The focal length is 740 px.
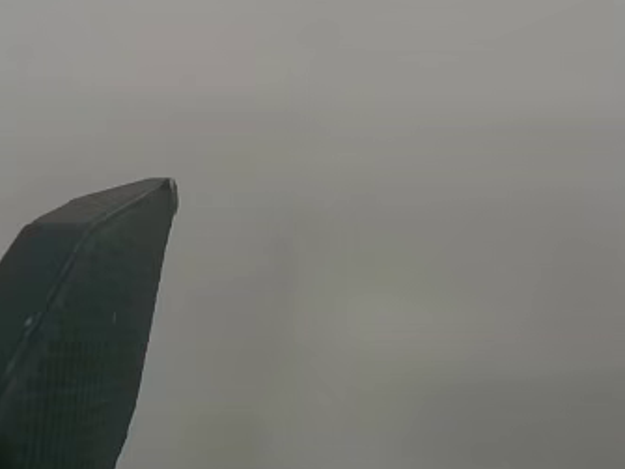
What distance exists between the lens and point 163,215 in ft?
0.324

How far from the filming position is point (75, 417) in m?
0.071

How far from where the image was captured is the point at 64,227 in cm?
7.7

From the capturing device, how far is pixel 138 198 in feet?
0.294
